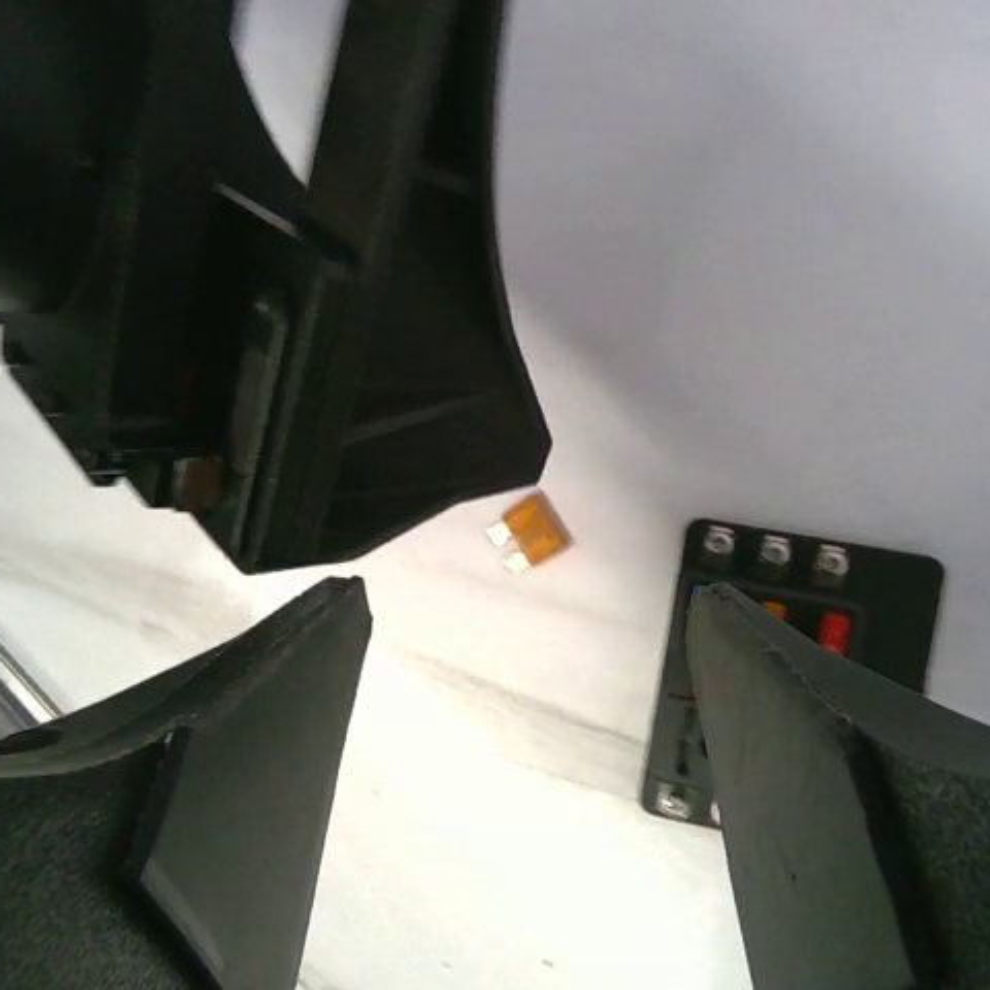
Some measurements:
**Tell me how far the end effector's fingertips are from the small orange fuse at column 529, row 535. Roughly is fine. Tell me briefly.**
Estimated at 9 centimeters.

